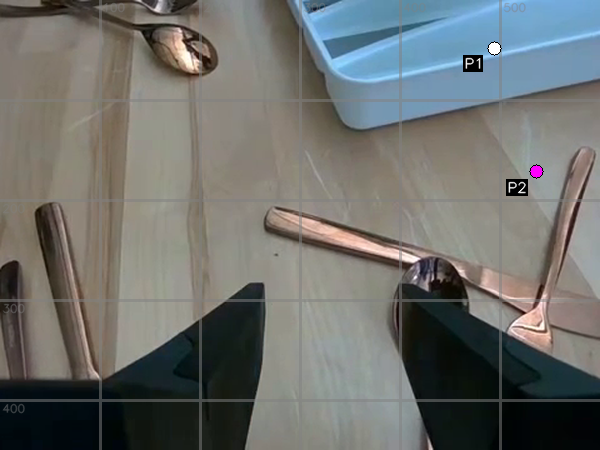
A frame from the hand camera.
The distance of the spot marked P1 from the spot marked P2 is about 94 millimetres.
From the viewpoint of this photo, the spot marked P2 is 242 millimetres away.
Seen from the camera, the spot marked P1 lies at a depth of 274 millimetres.
